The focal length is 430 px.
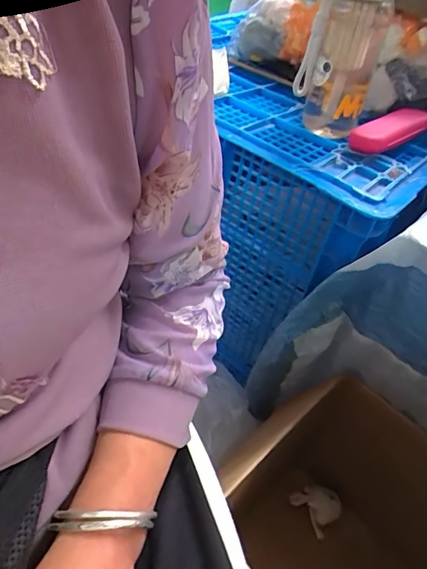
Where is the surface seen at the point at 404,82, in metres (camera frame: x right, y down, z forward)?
(0.260, -0.275, 0.589)

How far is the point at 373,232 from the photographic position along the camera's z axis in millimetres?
509

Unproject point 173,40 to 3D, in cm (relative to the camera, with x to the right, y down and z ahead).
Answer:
(-2.0, -12.0, 20.7)

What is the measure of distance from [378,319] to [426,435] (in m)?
0.15

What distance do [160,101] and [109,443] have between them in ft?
0.72

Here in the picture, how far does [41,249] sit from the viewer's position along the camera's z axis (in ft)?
0.65

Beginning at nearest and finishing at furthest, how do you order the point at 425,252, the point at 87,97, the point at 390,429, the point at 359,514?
the point at 87,97
the point at 425,252
the point at 390,429
the point at 359,514

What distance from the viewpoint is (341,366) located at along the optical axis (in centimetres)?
62.6

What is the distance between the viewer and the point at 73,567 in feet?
0.80

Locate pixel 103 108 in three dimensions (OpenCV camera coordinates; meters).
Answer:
(-0.052, -0.084, 0.199)

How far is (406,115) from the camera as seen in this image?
0.57m

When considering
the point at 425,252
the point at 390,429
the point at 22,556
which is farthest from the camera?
the point at 390,429

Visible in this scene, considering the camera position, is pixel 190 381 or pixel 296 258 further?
pixel 296 258

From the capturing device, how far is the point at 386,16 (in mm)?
518

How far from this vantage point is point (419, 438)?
55.4 cm

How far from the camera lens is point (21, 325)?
0.20 meters

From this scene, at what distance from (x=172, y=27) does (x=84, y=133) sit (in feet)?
0.22

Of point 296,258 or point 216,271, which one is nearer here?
point 216,271

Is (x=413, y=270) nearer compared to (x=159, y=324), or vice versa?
(x=159, y=324)

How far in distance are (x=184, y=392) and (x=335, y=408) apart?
40.4 centimetres

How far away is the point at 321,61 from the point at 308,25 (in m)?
0.20

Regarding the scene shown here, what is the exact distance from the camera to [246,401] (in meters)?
0.71

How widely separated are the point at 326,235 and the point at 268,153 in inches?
5.05
